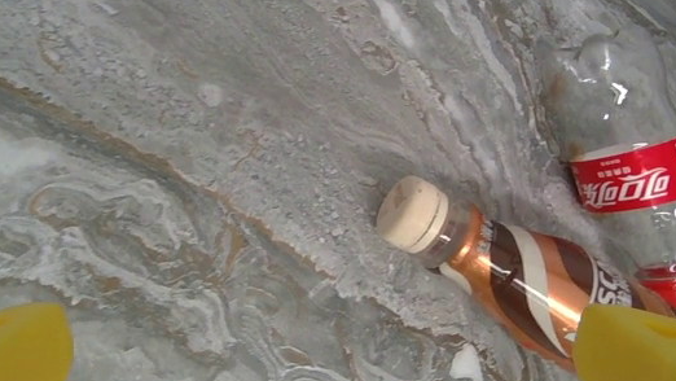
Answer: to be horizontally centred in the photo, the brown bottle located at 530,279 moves left.
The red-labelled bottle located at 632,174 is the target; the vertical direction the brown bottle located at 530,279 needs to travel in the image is up.
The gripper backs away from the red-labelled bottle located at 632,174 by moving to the left.
